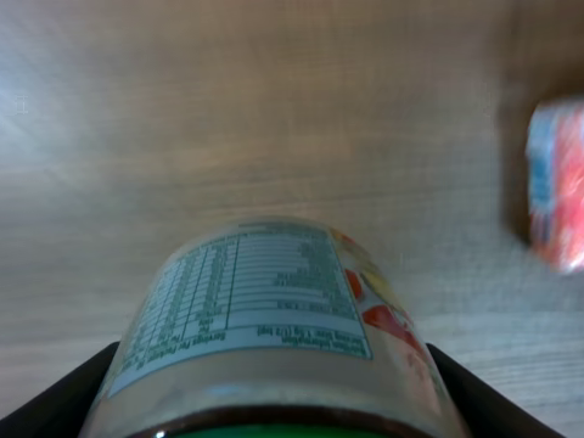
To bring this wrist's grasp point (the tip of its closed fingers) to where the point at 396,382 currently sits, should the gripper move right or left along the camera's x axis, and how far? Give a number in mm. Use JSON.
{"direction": "right", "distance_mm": 21}

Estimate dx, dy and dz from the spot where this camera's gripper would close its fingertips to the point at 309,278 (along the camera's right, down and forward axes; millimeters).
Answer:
(8, -23, -19)

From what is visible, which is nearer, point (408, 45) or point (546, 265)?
point (408, 45)

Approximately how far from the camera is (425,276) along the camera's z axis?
0.683 feet

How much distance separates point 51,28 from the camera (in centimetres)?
16.4

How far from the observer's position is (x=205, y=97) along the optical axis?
176 mm

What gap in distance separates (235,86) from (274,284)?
127 millimetres

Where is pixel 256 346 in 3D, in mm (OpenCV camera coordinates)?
(-6, 20, 61)

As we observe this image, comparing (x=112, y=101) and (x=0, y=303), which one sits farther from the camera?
(x=0, y=303)

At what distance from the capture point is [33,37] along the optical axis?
0.16 m

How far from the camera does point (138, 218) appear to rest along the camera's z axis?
18.9cm

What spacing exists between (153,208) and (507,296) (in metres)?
0.19

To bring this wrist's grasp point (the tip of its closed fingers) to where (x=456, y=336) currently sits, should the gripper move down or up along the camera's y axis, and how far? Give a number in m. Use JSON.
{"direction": "down", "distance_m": 0.030}

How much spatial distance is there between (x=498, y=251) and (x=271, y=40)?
0.502 ft

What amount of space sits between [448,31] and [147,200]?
0.16 metres

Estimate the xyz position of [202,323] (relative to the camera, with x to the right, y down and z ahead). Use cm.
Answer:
(-1.5, 1.8, 6.6)

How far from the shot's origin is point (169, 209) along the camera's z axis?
7.44 inches

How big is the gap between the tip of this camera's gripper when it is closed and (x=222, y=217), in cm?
10.7

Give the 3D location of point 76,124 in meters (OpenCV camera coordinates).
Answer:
(-0.099, -0.043, 0.175)

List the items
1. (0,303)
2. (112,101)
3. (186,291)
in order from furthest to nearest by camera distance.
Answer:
(0,303), (112,101), (186,291)

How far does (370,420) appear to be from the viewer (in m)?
0.05

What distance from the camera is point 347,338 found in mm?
64

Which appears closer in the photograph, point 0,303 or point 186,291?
point 186,291

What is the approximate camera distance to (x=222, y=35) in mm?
170

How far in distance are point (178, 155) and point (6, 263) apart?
0.343ft

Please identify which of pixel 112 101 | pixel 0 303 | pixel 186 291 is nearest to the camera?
pixel 186 291
